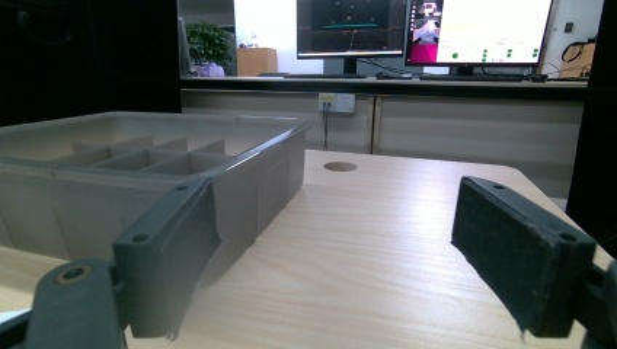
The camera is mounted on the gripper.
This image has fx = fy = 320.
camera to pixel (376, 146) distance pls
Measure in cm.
Its depth is about 142.1 centimeters.
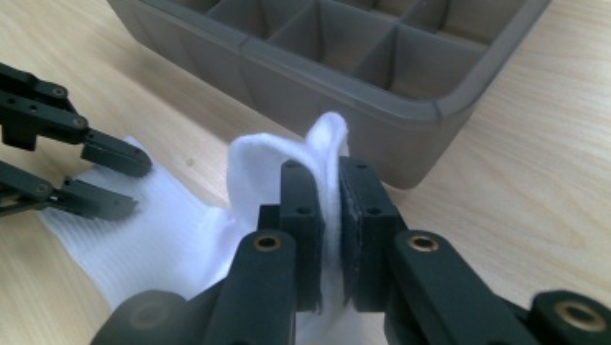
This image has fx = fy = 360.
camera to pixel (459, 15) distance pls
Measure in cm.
Its depth is about 25.7 centimeters.
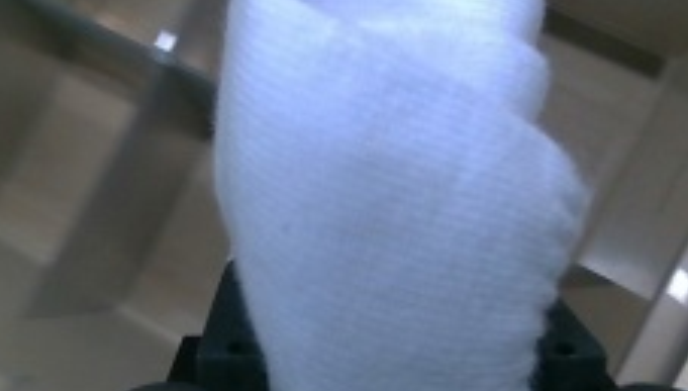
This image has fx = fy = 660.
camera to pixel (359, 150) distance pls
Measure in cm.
Its depth is about 6.5 centimeters.
